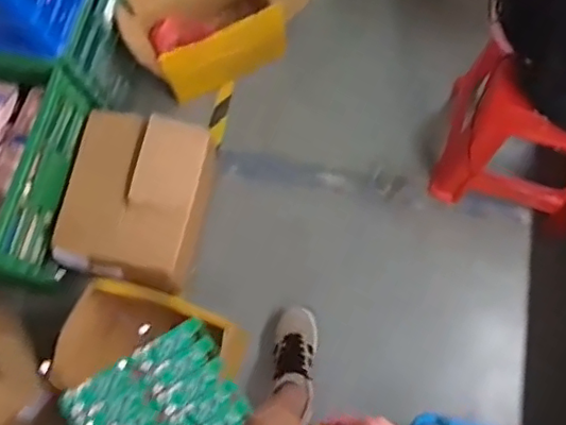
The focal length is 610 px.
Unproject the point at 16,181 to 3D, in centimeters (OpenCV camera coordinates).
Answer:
(-54.2, -6.7, 128.4)

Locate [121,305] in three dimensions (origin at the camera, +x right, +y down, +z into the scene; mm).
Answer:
(-336, 193, 1322)

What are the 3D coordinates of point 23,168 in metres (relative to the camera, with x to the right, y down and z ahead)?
(-0.533, -0.094, 1.296)

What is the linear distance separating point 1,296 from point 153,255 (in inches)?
14.26

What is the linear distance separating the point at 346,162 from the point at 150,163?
520mm

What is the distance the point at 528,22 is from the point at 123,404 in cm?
82.8

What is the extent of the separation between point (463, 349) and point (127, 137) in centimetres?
98.6

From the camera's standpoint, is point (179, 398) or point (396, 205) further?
point (396, 205)

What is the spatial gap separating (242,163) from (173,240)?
0.345 meters

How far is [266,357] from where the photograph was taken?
1.469 meters

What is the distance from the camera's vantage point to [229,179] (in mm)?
1641

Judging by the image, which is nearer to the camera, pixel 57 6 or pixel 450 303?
pixel 57 6

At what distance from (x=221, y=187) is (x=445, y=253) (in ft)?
2.042

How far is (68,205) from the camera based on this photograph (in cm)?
142.3

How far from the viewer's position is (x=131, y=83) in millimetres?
1702

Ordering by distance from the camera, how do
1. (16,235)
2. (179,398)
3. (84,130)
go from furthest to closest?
(84,130) > (16,235) > (179,398)

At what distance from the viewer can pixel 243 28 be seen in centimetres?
150.8

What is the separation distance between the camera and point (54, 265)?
1441 mm

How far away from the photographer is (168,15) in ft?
5.364

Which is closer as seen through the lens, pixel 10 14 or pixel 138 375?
pixel 138 375

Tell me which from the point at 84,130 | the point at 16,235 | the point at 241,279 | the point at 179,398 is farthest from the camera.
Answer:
the point at 241,279

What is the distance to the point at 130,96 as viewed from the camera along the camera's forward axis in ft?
5.487

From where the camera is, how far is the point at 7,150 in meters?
1.406
